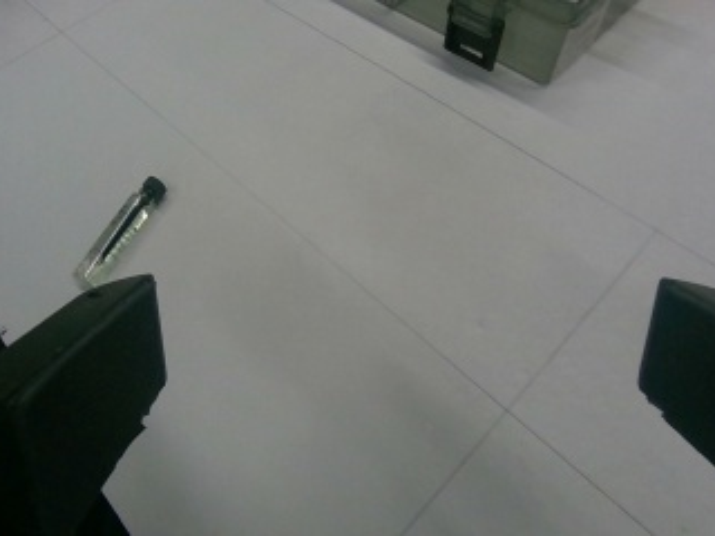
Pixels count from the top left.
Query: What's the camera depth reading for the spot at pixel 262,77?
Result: Approximately 24.3 cm.
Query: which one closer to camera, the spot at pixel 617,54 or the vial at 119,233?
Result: The vial at 119,233 is nearer.
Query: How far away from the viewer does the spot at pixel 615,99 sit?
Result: 21.8 cm or so.
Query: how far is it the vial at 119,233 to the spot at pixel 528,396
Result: Straight line: 16.7 cm.
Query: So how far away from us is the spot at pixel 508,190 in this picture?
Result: Approximately 20.0 cm.
